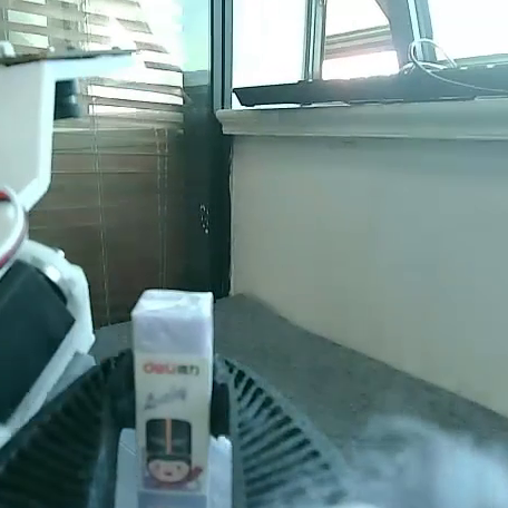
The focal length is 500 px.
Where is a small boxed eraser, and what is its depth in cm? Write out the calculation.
Pixel: (173, 413)
Edge pixels: (135, 412), (211, 412)
Span in pixels = 211 - 135 = 76 px
Actual span: about 1.7 cm
Distance from the camera = focal length * actual span / span in pixels = 500 * 1.7 / 76 = 11.2 cm
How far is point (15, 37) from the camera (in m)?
0.572
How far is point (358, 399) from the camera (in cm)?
48.6
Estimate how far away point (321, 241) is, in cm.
60.1
